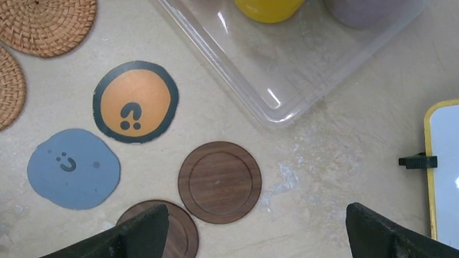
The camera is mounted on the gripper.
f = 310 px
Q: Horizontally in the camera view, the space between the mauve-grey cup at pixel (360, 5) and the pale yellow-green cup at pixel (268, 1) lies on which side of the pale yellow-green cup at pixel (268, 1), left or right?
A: right
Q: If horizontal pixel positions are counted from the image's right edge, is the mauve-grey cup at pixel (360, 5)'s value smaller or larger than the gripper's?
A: smaller
